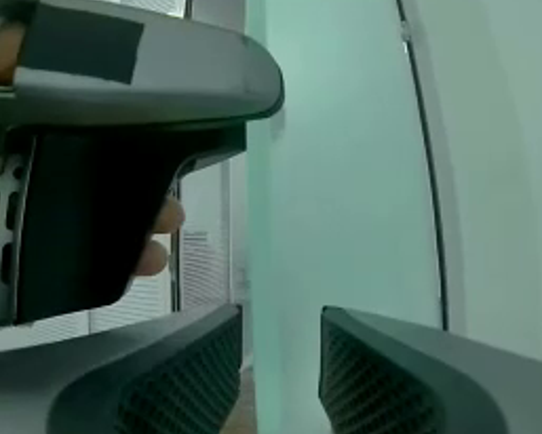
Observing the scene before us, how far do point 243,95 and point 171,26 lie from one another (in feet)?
0.092

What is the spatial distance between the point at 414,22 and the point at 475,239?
2.079ft

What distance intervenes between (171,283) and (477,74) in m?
1.132

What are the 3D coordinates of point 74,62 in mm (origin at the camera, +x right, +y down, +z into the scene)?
(-49, -37, 66)

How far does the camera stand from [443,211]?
2.411ft

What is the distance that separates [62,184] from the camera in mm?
95

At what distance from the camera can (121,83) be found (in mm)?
71

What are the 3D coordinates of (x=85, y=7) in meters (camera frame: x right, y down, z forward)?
(-0.050, -0.053, 0.066)

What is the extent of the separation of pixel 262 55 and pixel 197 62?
0.021 m

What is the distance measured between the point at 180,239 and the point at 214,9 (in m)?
0.862

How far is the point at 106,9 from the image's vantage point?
0.223ft

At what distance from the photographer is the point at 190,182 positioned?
1.053 meters

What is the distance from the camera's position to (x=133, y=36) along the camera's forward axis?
0.071 m

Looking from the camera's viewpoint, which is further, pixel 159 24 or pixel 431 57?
pixel 431 57

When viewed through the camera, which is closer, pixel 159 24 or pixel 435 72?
pixel 159 24

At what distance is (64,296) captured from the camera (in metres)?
0.100

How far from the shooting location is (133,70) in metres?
0.072

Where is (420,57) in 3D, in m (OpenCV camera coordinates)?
(0.417, -0.434, 0.757)

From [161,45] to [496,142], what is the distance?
0.869 metres

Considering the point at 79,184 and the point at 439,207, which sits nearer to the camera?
the point at 79,184

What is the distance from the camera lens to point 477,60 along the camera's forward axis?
69.9cm
